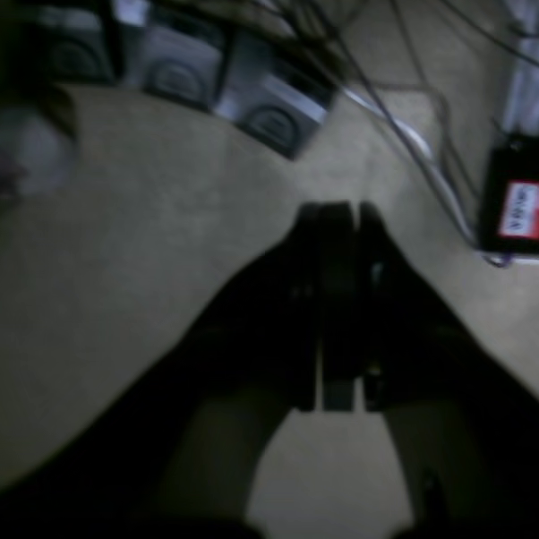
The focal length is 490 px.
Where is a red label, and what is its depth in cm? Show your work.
Pixel: (526, 206)
Edges: (521, 238), (532, 181)
Span in pixels = √((532 - 521)² + (238 - 181)²) = 58 px
Real span ≈ 7.4 cm
Distance = focal length × real span / span in pixels = 490 × 7.4 / 58 = 62.5 cm
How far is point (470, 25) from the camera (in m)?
0.55
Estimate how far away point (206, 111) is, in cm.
60.9
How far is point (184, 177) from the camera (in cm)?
67.6
